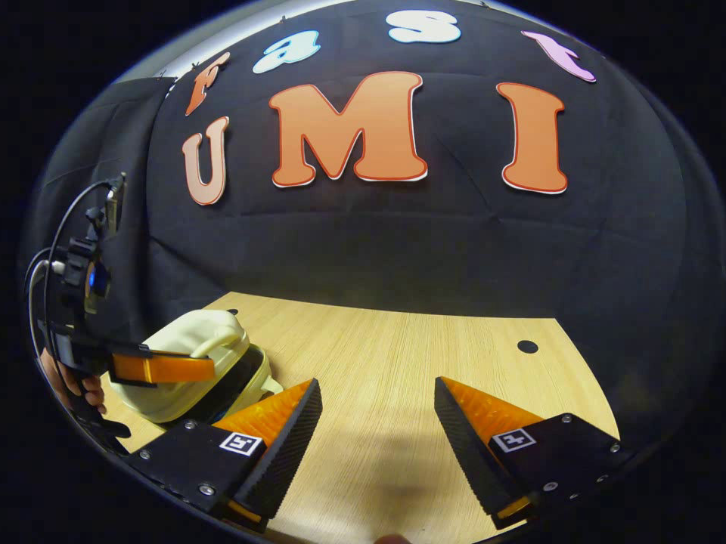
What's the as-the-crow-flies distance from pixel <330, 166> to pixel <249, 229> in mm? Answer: 302 millimetres
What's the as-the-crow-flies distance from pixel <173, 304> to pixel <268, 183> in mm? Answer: 684 millimetres
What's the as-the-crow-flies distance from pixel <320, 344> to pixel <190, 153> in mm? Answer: 776 millimetres
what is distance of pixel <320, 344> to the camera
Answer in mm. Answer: 525 millimetres
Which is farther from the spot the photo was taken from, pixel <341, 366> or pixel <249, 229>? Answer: pixel <249, 229>
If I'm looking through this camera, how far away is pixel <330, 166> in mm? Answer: 469 millimetres
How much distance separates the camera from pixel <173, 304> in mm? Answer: 740 millimetres
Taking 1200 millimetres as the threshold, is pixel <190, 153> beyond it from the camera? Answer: no
